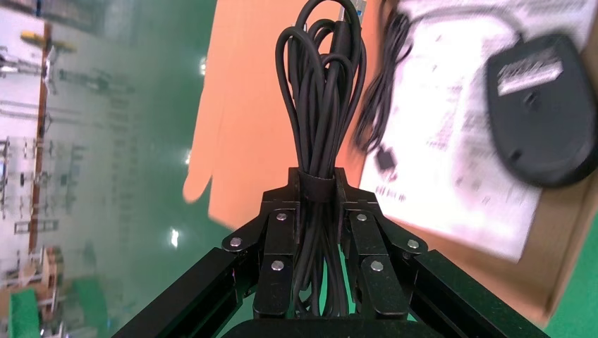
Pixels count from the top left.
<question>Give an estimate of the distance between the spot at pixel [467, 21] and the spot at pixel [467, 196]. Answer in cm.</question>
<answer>about 13.7 centimetres</answer>
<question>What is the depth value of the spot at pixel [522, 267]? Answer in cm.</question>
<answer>about 21.6 centimetres</answer>
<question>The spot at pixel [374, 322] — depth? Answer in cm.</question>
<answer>about 7.0 centimetres</answer>
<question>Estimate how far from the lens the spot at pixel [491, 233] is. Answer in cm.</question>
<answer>about 22.9 centimetres</answer>
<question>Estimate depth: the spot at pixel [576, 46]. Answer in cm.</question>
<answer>about 18.6 centimetres</answer>
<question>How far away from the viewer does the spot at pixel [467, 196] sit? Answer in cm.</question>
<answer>about 24.0 centimetres</answer>
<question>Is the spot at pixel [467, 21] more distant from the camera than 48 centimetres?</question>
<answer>no</answer>
